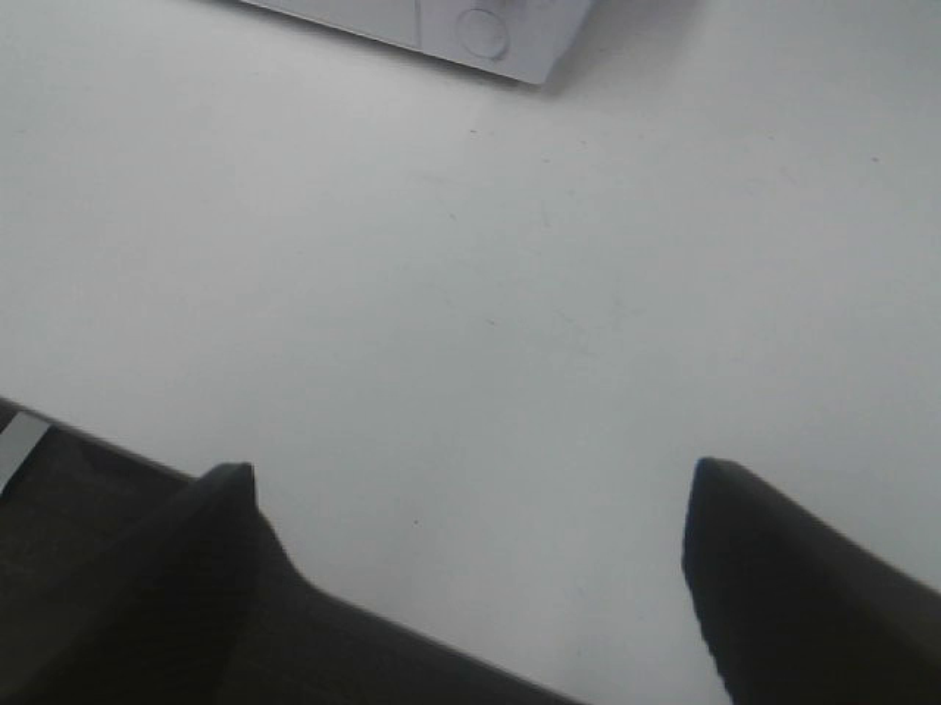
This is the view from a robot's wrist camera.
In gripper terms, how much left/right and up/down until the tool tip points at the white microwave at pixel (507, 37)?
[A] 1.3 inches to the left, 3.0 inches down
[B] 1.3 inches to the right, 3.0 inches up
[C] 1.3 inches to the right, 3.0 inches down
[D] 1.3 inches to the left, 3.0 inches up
B
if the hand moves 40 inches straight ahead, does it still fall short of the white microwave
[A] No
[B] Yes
A
